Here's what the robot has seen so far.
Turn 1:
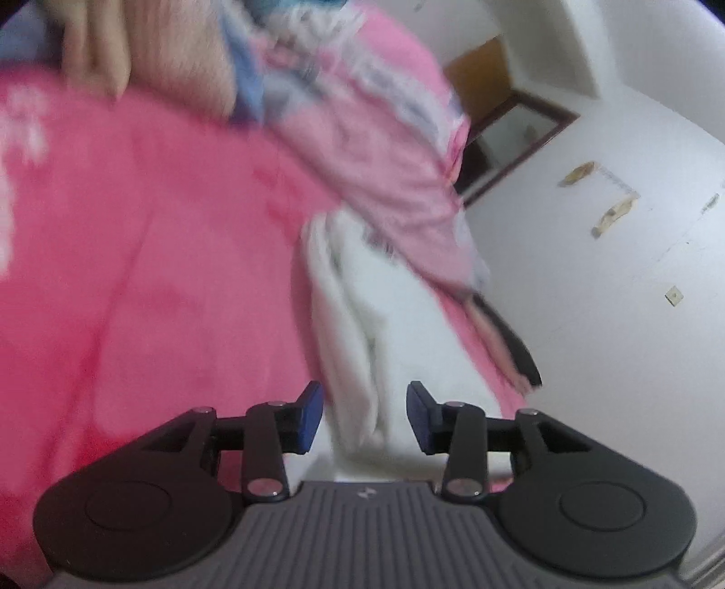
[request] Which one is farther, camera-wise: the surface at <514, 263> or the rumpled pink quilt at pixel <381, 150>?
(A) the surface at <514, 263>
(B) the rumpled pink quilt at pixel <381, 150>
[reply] A
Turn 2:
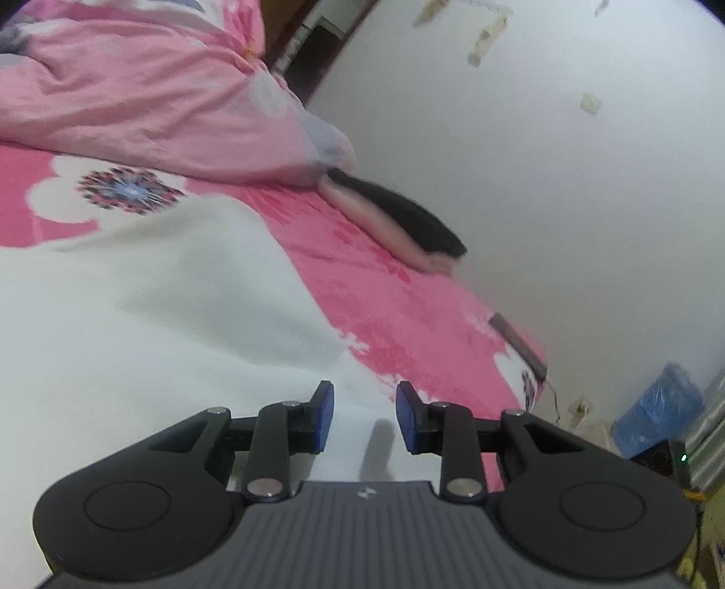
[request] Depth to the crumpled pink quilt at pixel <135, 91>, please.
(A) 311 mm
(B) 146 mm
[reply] A
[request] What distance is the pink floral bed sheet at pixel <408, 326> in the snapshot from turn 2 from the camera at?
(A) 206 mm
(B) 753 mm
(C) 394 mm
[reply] C
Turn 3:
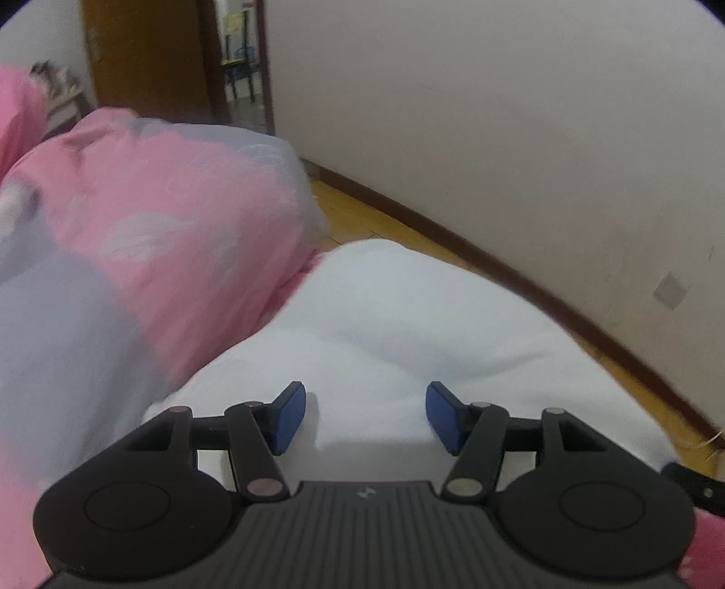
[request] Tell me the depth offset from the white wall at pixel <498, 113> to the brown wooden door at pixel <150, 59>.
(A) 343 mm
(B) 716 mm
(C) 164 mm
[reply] A
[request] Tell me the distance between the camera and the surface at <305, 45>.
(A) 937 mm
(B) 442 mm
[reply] A
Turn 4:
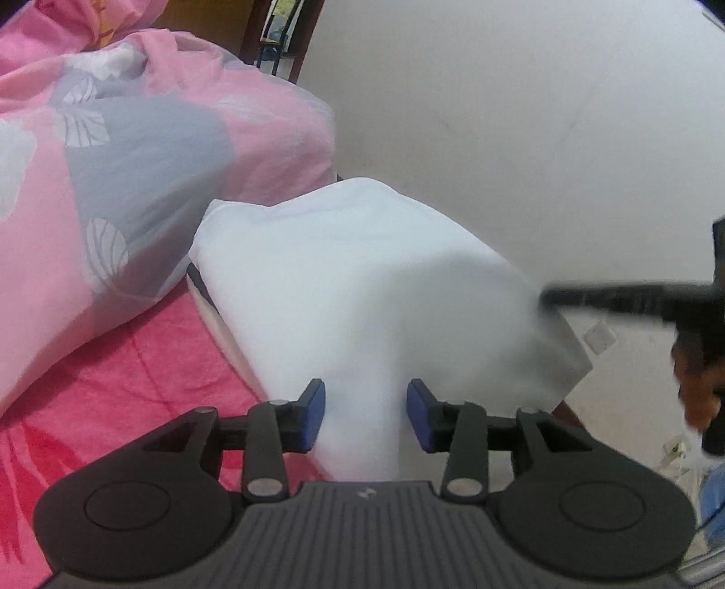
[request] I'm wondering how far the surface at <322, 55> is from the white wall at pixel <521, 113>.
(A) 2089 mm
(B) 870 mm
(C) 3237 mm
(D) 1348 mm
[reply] B
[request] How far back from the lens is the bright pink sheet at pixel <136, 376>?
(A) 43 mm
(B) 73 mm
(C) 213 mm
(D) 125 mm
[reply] C
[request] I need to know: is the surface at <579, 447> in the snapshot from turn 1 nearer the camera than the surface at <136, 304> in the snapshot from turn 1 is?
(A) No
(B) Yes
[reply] B
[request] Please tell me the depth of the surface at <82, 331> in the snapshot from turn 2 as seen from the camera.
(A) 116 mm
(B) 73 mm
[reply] A
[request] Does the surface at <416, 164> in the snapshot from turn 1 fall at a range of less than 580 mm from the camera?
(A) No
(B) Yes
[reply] A
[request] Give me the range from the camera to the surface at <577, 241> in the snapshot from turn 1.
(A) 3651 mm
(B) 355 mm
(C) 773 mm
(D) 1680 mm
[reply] D
